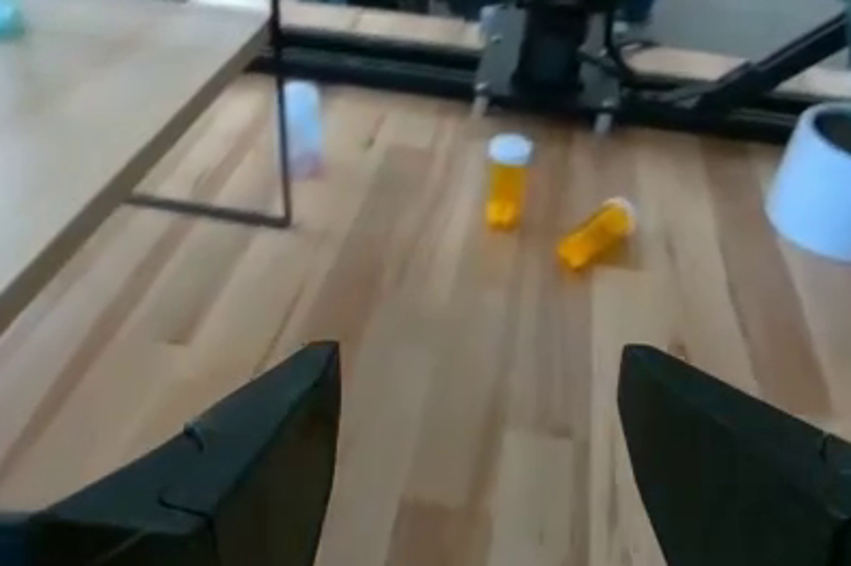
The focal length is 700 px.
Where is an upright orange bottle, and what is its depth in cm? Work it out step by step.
Pixel: (506, 182)
Opposite edges: (506, 230), (510, 135)
Size in pixels = √((510 − 506)² + (230 − 135)²) = 95 px
Real size ≈ 6.8 cm
Depth = focal length × real size / size in pixels = 700 × 6.8 / 95 = 50.1 cm
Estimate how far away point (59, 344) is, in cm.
39.1
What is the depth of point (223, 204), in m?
0.500
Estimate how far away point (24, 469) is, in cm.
33.1
